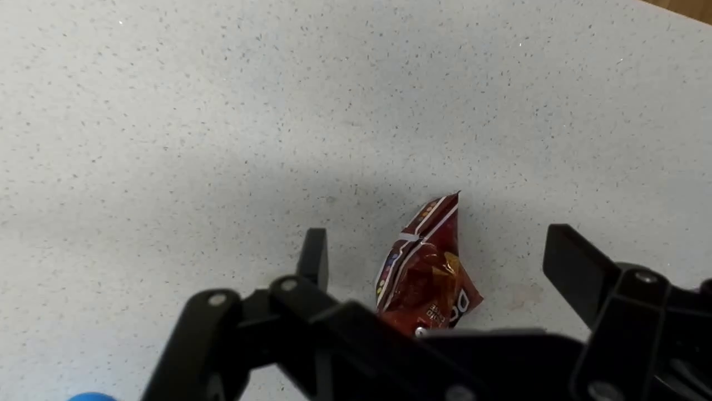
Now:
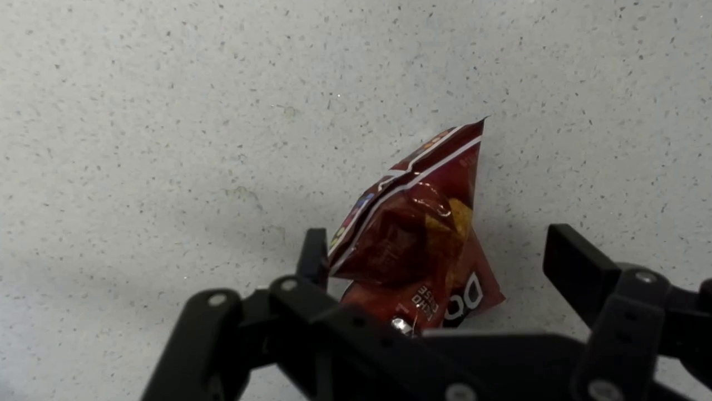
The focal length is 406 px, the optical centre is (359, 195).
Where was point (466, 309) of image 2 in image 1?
[460, 313]
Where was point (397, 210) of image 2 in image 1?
[415, 266]
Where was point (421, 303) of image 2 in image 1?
[433, 315]
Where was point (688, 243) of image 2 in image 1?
[597, 246]
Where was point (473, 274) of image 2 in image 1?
[461, 290]
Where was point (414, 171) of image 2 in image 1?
[420, 237]
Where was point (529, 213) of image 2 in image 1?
[493, 241]
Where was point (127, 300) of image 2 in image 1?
hidden
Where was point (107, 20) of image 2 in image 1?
[205, 159]
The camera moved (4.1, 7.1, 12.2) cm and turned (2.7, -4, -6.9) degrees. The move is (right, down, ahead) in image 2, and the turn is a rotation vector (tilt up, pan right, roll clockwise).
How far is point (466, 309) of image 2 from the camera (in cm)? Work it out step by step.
Match in image 1: (460, 313)
Lens distortion: small
Corrected for the turn = (460, 313) rotated by (-2.7, 4, 6.9) degrees = (476, 350)
Parallax in y = 350 - 309 = 41 px
Pixels from centre = 350 - 195 = 155 px
Depth = (focal length * move down - pixels from centre * move ahead) / parallax = (406 * 7.1 - 155 * 12.2) / 41 = (2882.6 - 1891) / 41 = 991.6 / 41 = 24.2 cm
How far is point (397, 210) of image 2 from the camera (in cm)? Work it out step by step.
Match in image 1: (415, 266)
Lens distortion: small
Corrected for the turn = (415, 266) rotated by (-2.7, 4, 6.9) degrees = (435, 295)
Parallax in y = 295 - 210 = 85 px
Pixels from centre = 295 - 195 = 100 px
Depth = (focal length * move down - pixels from centre * move ahead) / parallax = (406 * 7.1 - 100 * 12.2) / 85 = (2882.6 - 1220) / 85 = 1662.6 / 85 = 19.6 cm
